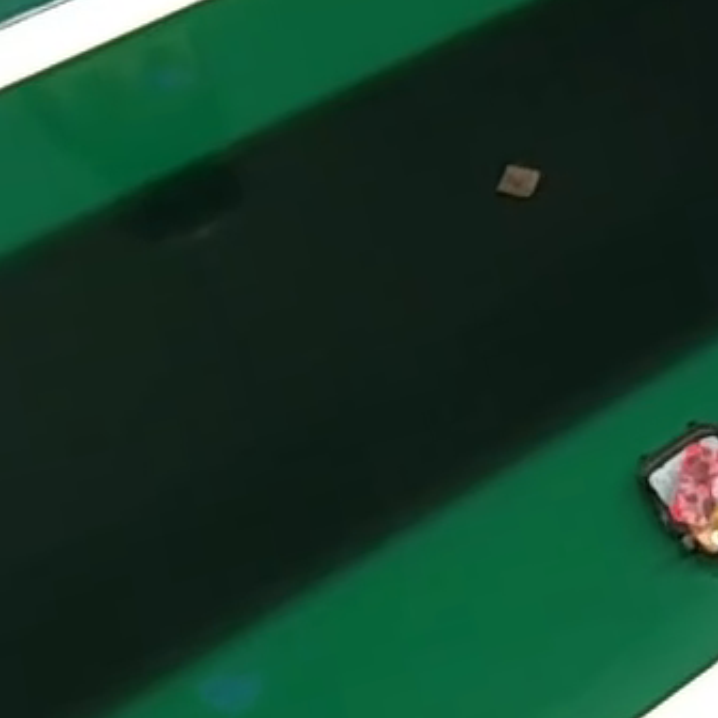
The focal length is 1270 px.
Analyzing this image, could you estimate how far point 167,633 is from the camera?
0.92m

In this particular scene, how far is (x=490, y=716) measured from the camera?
413 mm

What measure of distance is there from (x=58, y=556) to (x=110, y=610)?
0.05 metres

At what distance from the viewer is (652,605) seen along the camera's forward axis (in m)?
0.42

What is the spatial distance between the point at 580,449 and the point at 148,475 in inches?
20.08

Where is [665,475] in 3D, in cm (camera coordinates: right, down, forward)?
(10.4, 4.0, 43.1)

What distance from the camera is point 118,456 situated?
2.939ft

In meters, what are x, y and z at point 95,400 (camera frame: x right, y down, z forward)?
(-0.171, 0.024, 0.888)

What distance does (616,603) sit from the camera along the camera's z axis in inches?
16.55

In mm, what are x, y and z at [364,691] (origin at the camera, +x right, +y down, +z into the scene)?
(4, 104, 425)

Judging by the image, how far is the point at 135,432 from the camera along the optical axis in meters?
0.91

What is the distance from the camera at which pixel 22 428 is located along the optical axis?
2.813 ft

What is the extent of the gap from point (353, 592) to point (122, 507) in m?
0.48

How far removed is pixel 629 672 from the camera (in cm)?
41.2

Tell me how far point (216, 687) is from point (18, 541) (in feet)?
1.50

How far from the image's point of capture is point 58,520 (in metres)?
0.88
